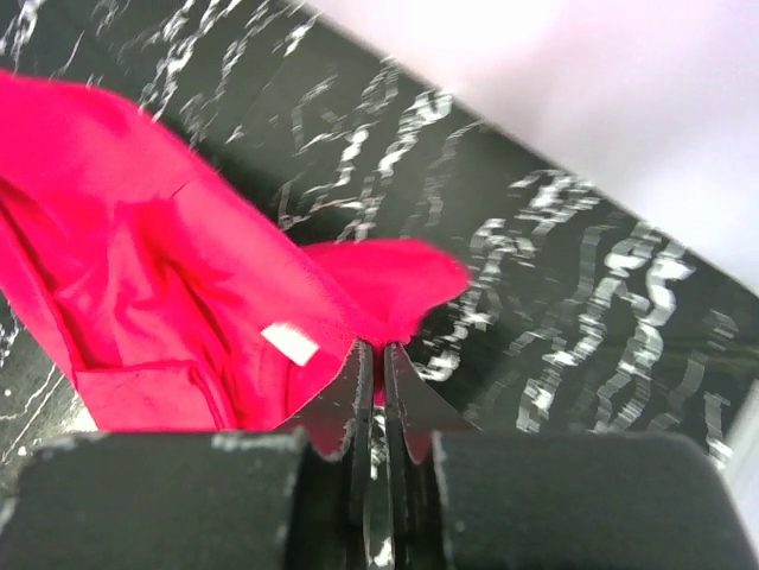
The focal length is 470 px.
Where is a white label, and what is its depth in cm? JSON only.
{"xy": [282, 335], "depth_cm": 36.6}
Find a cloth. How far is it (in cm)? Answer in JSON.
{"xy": [144, 273], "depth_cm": 35.2}
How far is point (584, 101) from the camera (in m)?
0.326
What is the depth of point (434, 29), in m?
0.347
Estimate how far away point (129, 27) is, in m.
0.403
